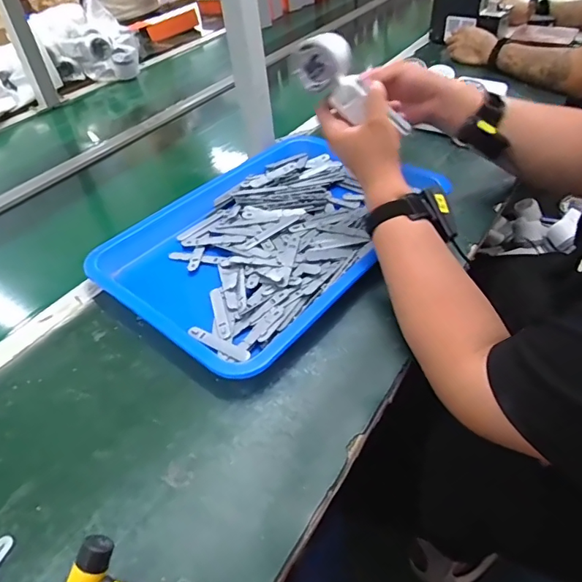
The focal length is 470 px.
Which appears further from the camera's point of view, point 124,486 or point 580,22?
point 580,22

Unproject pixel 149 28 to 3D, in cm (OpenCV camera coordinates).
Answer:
(-47.2, -87.7, 156.6)

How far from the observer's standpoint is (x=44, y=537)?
1.365ft

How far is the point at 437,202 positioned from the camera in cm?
57.1

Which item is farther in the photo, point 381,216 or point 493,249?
point 493,249

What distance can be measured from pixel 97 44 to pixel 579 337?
4.601 feet

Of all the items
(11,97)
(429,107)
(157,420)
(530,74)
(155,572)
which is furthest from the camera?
(11,97)

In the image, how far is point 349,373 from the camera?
51.7 centimetres

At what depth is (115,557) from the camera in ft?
1.31

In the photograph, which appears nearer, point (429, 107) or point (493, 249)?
point (429, 107)

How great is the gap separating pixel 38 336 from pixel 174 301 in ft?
0.58

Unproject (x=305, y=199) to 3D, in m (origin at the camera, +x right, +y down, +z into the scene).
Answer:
(0.024, -0.144, 0.743)

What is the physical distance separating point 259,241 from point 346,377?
248mm

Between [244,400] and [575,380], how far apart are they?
308mm

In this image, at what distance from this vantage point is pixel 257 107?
794 mm

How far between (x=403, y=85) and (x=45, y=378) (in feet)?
2.00

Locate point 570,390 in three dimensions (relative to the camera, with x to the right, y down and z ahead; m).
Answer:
(0.214, 0.076, 0.358)

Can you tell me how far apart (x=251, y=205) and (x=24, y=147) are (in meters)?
0.85

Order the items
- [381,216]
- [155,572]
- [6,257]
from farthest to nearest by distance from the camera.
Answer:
[6,257] > [381,216] > [155,572]

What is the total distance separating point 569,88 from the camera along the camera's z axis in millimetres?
1044

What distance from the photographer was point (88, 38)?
4.273 feet

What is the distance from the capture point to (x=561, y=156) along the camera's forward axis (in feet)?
2.33

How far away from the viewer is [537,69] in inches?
40.24
